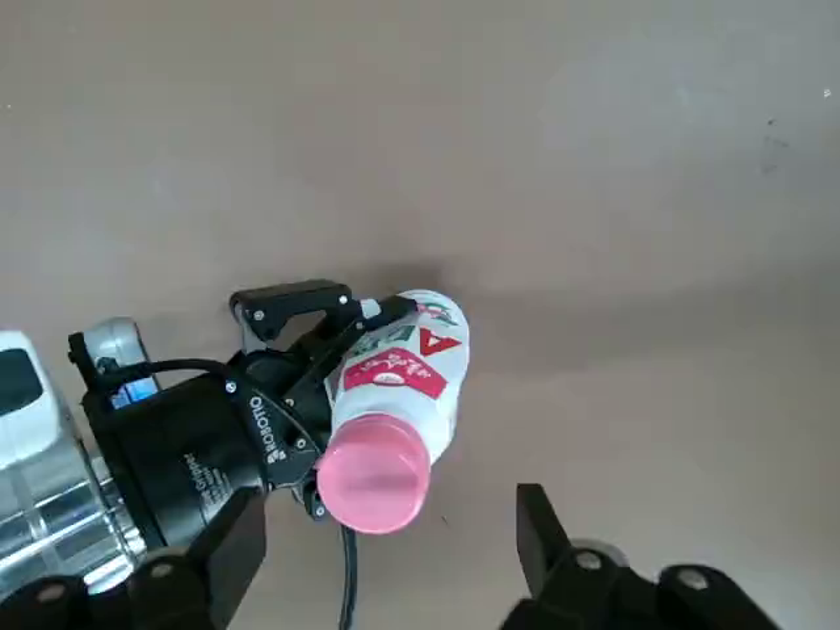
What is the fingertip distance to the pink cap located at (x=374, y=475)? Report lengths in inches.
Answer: 1.0 inches
